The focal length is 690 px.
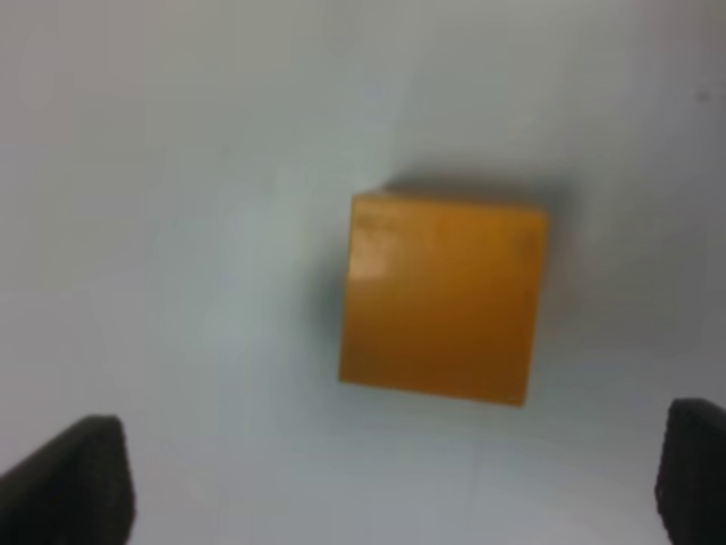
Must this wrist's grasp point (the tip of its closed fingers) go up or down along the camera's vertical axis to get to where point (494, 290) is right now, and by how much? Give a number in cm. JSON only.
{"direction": "up", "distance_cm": 2.7}

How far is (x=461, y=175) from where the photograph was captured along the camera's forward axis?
171mm

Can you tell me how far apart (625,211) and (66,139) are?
14.3 centimetres

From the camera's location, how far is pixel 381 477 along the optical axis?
18.3cm

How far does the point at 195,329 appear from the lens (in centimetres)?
18.5

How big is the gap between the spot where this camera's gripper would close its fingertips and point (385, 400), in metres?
0.060

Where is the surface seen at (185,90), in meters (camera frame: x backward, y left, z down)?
(-0.177, 0.046, -0.047)

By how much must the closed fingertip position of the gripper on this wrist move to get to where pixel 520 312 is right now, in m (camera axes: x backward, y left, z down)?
(-0.017, -0.028, -0.022)

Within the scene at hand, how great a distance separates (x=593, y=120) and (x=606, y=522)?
0.100 metres

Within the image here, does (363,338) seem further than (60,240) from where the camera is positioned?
No

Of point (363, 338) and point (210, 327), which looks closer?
point (363, 338)

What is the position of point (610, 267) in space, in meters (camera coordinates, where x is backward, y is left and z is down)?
(-0.169, -0.060, -0.001)

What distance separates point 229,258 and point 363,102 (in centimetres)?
5.3

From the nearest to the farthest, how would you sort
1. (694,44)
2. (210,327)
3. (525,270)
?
(525,270), (694,44), (210,327)

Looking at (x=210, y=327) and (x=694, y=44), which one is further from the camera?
(x=210, y=327)

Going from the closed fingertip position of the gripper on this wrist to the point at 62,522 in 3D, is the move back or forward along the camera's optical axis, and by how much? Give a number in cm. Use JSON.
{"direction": "back", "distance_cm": 2.3}

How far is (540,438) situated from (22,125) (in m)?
0.157

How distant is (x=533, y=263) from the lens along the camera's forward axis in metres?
0.136

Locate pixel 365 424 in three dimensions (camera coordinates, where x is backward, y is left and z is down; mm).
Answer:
(-182, 0, 40)

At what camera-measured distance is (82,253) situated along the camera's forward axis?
18.6cm

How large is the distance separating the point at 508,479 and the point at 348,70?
11.1cm

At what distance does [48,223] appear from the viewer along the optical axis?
18.6cm

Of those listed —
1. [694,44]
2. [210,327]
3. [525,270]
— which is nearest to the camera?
[525,270]

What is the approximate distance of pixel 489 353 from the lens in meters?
0.138

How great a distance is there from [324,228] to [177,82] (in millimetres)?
53

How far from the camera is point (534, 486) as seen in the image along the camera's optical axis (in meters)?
0.178

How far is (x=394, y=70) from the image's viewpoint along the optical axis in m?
0.169
